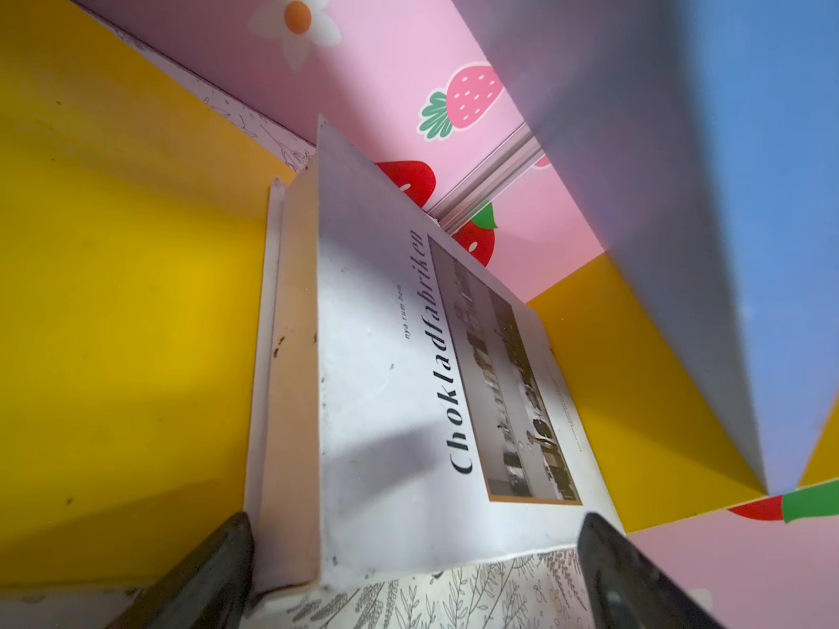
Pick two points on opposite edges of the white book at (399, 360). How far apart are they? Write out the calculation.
Physical size ≈ 17.9 cm
Edge pixels: (360, 153), (439, 569)
Size in the image = √((439 − 360)² + (569 − 153)²) = 423 px
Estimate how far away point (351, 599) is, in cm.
12.9
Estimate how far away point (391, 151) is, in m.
0.375
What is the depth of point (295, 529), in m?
0.088
